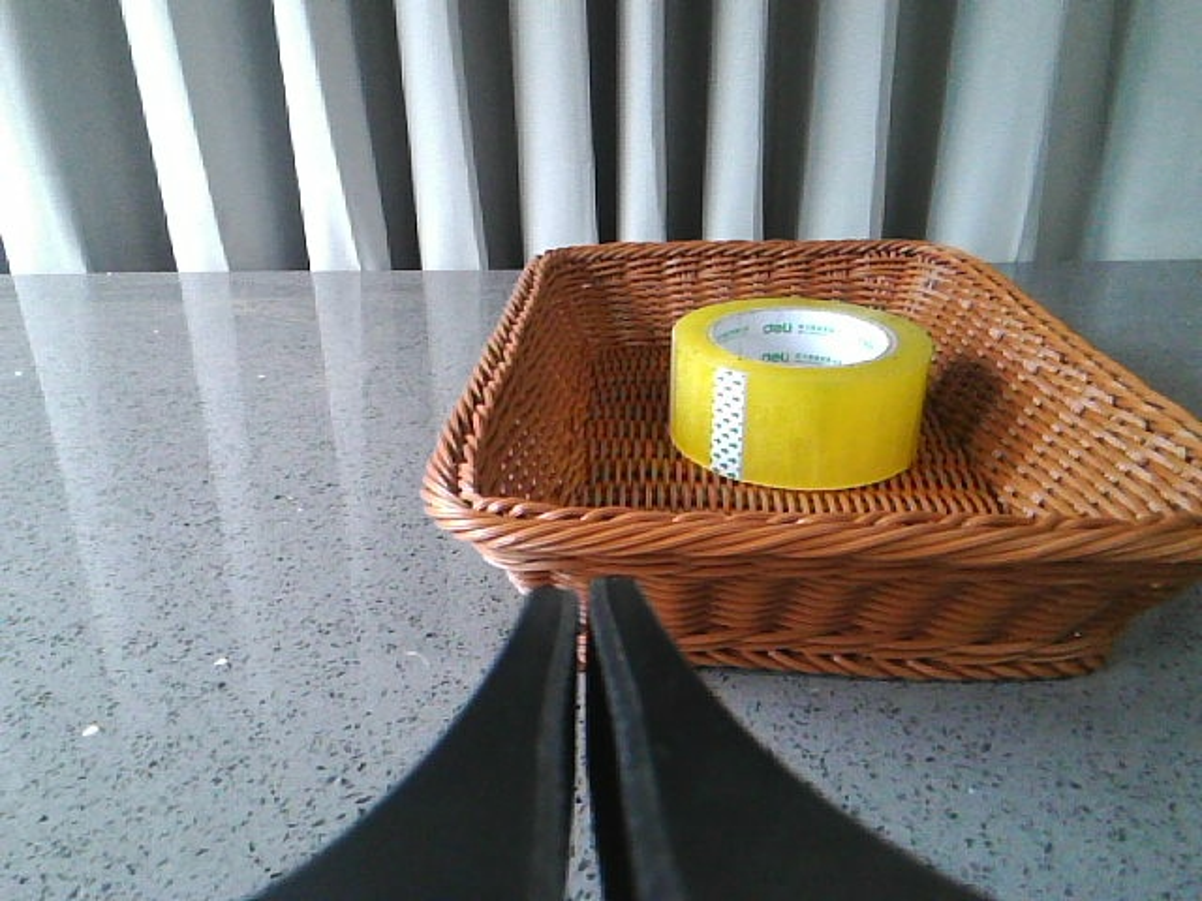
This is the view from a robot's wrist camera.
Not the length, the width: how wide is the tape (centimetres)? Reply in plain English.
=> 10.7 centimetres
